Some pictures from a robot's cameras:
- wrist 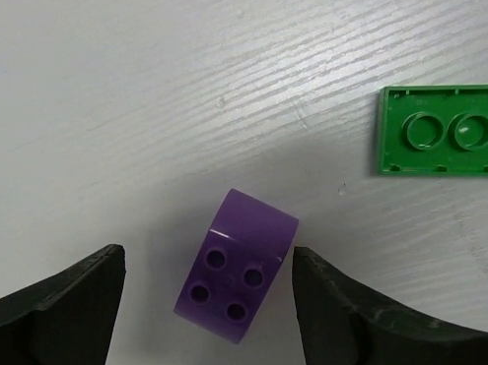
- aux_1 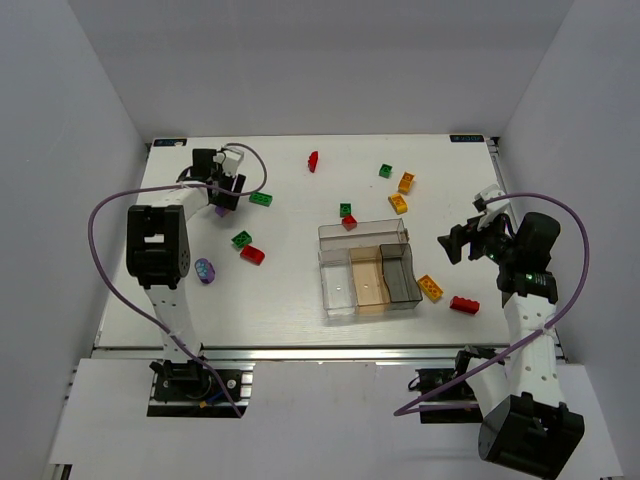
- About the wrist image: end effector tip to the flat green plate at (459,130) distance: 4 in
